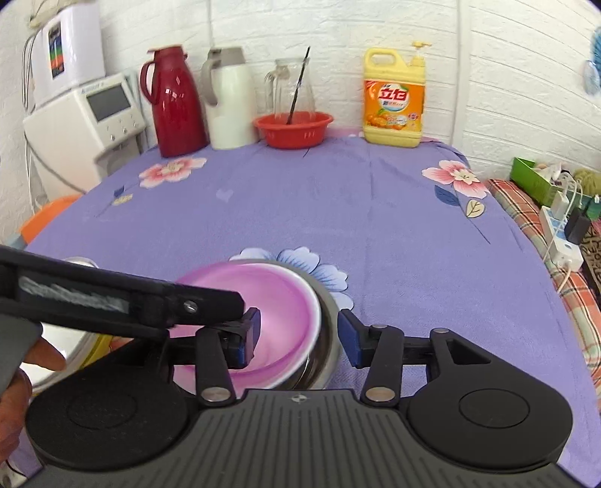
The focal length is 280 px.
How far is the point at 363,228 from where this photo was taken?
1.117 feet

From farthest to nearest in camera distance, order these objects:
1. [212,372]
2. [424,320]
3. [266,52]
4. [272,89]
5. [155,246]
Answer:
[266,52], [272,89], [155,246], [424,320], [212,372]

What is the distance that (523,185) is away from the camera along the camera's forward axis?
598 mm

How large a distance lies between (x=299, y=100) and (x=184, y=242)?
41.9cm

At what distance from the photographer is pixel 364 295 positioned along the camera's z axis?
0.255 meters

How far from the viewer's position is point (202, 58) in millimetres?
633

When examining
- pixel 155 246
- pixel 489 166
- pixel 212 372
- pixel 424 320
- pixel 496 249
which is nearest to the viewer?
pixel 212 372

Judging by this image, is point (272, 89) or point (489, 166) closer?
point (272, 89)

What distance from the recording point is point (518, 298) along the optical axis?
225mm

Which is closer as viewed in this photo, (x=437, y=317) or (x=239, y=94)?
(x=437, y=317)

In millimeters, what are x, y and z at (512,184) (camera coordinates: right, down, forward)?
(607, -171, 620)

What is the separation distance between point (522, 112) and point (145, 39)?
1150 millimetres

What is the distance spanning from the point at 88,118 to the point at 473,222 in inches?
35.45

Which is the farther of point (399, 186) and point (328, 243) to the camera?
point (399, 186)

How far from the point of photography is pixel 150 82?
0.653m

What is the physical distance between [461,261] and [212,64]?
59.2 cm

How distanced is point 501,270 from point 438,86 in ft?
1.863

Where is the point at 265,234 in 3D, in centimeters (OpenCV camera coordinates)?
(-4.3, -1.2, 34.2)

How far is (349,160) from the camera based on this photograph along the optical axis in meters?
0.529

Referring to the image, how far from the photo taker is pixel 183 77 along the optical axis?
0.567 meters

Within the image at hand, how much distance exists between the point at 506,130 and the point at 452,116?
0.186 m

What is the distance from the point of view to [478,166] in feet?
2.265

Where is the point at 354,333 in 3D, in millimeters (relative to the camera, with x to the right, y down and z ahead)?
(20, 33, 97)
